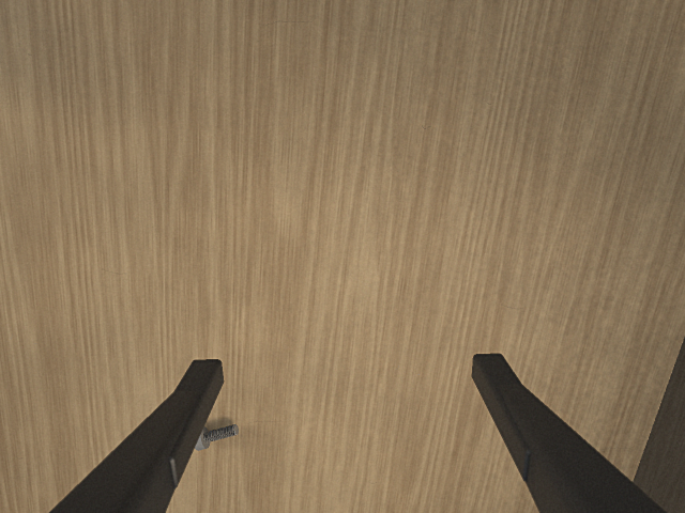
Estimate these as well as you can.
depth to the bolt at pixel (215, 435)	326 mm
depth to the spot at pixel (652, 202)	291 mm
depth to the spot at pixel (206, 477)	350 mm
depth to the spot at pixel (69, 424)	335 mm
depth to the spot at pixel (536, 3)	256 mm
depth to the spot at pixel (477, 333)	317 mm
